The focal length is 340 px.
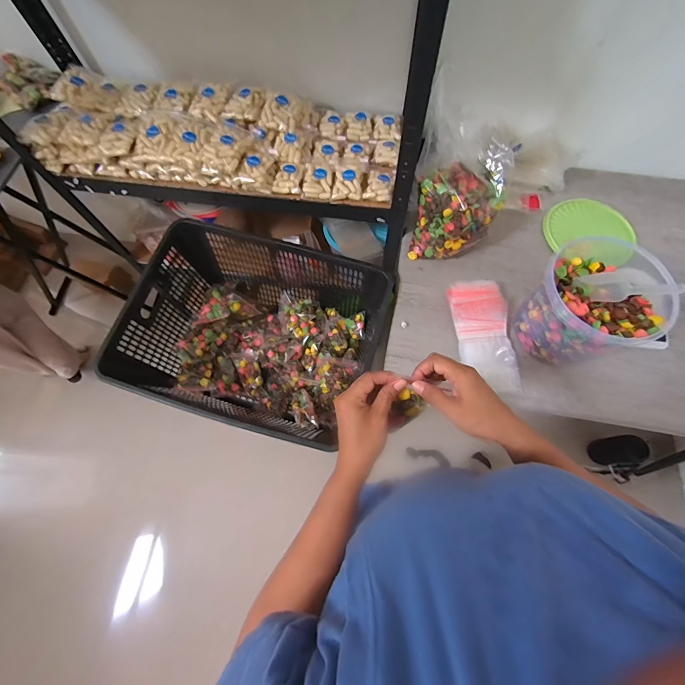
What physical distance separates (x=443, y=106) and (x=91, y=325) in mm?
1863

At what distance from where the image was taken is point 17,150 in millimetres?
750

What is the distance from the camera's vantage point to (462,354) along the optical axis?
72.1 centimetres

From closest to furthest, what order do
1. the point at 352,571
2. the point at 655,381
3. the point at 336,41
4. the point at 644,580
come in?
the point at 644,580
the point at 352,571
the point at 655,381
the point at 336,41

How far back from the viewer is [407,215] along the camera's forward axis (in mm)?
851

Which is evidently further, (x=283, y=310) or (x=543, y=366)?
(x=283, y=310)

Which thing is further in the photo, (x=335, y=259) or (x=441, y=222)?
(x=335, y=259)

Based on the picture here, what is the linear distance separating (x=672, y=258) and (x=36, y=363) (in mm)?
2006

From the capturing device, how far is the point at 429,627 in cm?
19.3

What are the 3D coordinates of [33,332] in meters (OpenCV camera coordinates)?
(-1.112, -0.036, 1.223)

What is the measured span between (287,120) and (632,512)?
0.866 meters

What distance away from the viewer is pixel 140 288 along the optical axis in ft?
2.542

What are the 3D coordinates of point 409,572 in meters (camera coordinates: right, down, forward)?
(0.045, 0.153, 0.227)

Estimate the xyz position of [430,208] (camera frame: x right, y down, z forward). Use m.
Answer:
(0.185, -0.281, 0.715)

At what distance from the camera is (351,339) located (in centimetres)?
90.6

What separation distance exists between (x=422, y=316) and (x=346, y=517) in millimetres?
486

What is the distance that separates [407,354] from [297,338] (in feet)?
1.130

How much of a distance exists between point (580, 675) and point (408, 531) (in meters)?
0.117

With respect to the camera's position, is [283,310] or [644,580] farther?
[283,310]

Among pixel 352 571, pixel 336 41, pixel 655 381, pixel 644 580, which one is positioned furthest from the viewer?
pixel 336 41

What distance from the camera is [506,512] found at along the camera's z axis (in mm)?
254

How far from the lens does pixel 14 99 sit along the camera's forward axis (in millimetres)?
838

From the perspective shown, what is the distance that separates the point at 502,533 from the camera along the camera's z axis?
23.7cm
